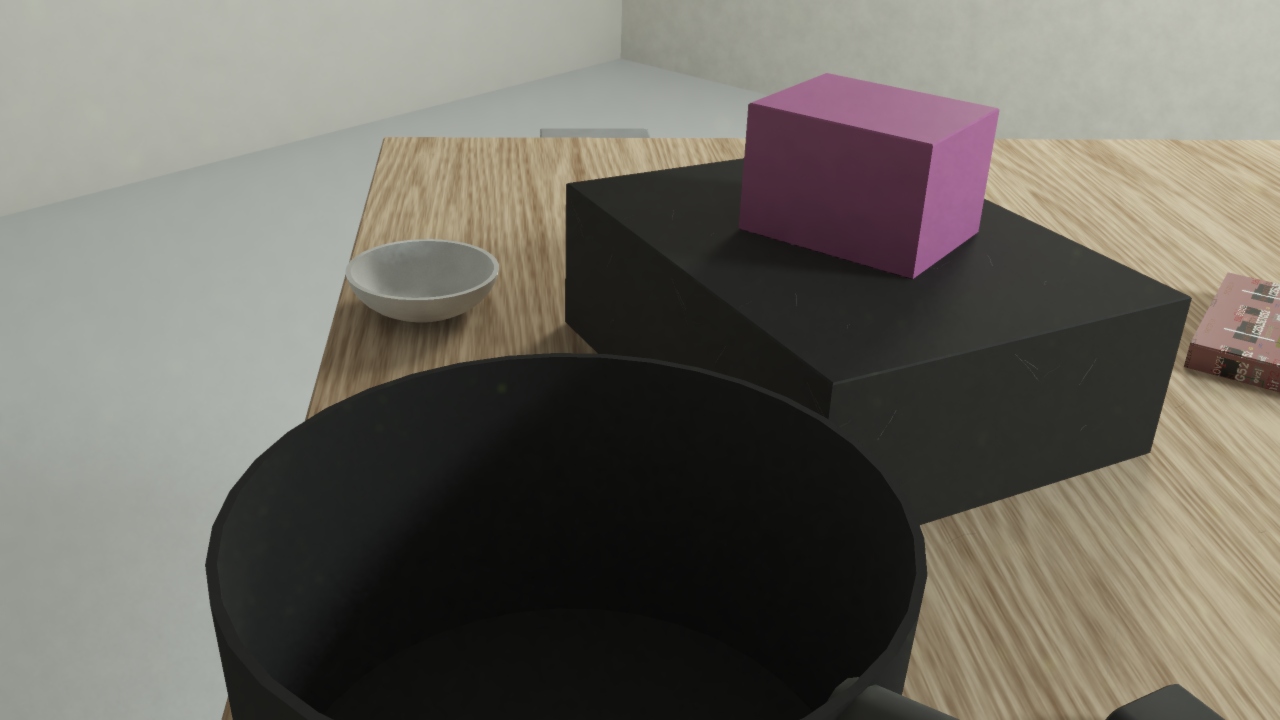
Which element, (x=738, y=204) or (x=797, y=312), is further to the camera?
(x=738, y=204)

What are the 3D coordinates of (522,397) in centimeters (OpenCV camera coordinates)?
(-4.2, 1.3, 44.1)

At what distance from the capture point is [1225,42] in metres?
3.244

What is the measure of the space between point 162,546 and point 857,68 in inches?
111.47

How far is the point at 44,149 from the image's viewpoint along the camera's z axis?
305.8cm

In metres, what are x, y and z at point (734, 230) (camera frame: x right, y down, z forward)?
(0.048, -0.066, 0.626)

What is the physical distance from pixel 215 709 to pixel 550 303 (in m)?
1.085

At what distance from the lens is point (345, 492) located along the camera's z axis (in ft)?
1.356

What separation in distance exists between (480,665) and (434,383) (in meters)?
0.110

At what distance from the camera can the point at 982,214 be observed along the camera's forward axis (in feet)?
2.162

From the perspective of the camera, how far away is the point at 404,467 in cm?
43.0

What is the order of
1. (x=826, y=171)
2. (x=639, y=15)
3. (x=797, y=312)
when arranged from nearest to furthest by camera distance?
1. (x=797, y=312)
2. (x=826, y=171)
3. (x=639, y=15)

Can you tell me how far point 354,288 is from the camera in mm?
698

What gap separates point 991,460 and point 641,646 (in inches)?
7.54

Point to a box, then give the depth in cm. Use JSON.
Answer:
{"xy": [880, 350], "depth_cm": 51.2}

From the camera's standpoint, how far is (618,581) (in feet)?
1.570

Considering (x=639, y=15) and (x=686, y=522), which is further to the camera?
(x=639, y=15)

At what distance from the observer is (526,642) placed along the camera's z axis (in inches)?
18.40
